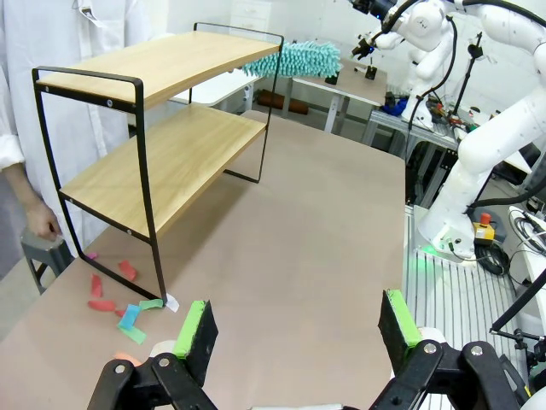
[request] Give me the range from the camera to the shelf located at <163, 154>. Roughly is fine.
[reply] ~52 cm
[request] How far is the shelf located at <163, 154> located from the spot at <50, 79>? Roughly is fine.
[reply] ~26 cm
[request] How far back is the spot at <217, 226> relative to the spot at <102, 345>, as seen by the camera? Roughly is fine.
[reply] ~24 cm
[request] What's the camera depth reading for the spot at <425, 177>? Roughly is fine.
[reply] ~244 cm
